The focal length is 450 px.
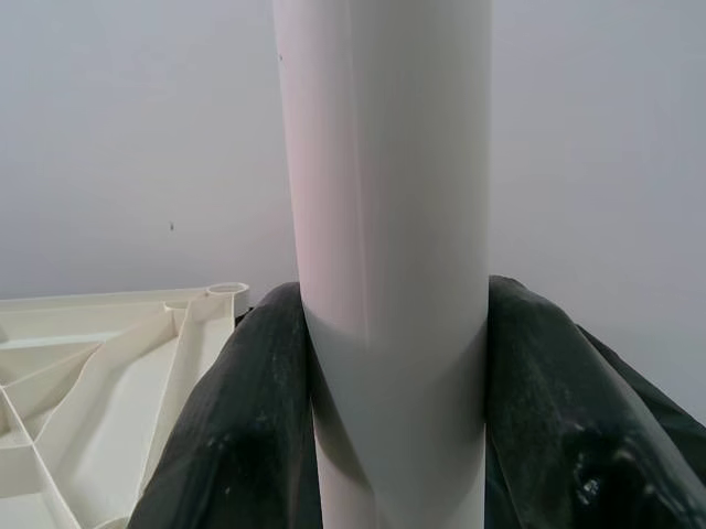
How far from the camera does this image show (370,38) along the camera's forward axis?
6.3 centimetres

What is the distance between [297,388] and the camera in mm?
72

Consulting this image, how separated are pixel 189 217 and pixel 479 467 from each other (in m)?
0.606

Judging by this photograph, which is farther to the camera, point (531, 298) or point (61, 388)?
point (61, 388)

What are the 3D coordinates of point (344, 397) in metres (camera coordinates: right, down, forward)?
(-0.001, 0.024, 0.078)

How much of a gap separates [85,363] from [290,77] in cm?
44.3

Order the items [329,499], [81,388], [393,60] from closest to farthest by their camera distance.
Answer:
[393,60] < [329,499] < [81,388]

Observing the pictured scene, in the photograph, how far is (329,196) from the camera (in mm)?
70

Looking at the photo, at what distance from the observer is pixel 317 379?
0.081 m

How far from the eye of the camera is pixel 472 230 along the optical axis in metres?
0.072

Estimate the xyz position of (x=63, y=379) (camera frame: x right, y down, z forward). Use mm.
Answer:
(-260, 110, 399)

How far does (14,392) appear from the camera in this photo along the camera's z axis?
1.176ft

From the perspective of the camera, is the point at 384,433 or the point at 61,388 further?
the point at 61,388

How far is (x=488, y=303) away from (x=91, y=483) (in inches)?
11.64

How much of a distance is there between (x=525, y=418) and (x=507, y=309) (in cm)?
1.8

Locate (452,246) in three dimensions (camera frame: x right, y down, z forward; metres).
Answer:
(0.016, -0.002, 0.070)

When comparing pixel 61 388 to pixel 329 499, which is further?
pixel 61 388

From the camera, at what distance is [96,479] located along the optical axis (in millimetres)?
275

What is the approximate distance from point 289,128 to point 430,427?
0.184ft

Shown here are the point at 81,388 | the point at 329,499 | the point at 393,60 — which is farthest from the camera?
the point at 81,388

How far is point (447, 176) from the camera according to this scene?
0.222 feet

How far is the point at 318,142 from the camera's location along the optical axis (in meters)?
0.069
